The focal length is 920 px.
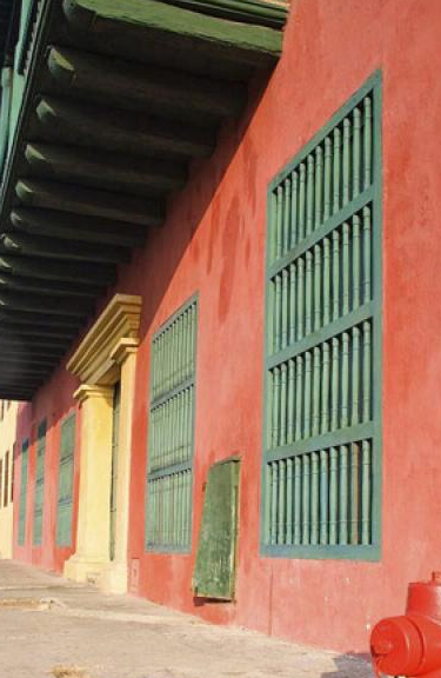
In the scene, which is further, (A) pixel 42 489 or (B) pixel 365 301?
(A) pixel 42 489

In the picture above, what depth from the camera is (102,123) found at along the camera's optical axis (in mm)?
7481

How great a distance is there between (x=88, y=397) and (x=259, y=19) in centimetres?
802

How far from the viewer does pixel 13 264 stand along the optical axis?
11001 mm

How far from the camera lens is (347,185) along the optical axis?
527 cm

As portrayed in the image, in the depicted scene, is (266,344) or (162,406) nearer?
(266,344)

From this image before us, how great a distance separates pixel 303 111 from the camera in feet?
19.8

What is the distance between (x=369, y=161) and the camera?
16.5 ft

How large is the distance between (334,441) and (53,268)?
716 centimetres

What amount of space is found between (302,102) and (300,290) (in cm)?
127

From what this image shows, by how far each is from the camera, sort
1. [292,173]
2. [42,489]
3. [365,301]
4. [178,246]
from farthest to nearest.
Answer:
[42,489] > [178,246] > [292,173] > [365,301]

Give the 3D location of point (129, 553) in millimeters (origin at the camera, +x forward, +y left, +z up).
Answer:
(10305, 1027, -2434)

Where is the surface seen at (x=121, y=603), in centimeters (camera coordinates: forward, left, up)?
(888, 97, -259)

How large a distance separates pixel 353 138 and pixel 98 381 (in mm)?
8357

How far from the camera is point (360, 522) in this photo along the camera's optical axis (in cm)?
481

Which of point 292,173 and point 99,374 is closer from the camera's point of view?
point 292,173

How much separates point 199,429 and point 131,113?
2.69 meters

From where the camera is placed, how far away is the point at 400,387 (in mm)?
4448

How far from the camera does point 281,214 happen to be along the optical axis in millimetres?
6249

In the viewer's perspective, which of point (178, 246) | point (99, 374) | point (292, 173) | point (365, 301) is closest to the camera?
point (365, 301)

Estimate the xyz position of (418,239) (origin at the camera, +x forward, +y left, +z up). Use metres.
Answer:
(4.41, -0.94, 0.47)

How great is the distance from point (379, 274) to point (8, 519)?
26.1 metres

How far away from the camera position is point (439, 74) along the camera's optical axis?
438 centimetres
